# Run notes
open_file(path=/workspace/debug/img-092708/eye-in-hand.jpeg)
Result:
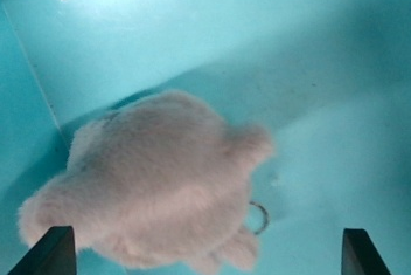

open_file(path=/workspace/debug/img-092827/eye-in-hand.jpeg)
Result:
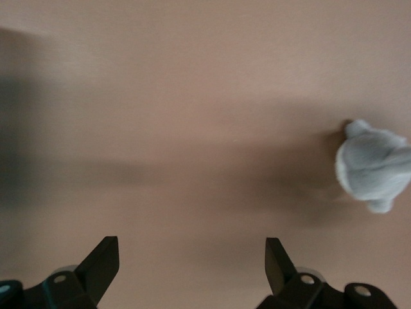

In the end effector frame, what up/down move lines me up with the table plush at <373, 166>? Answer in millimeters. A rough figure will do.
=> up: 43
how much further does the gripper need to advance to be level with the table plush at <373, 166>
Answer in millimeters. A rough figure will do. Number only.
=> 106
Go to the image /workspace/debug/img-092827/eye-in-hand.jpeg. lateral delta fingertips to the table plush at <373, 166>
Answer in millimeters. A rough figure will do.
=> right: 189
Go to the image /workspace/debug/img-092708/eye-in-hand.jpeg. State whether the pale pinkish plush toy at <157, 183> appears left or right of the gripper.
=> left
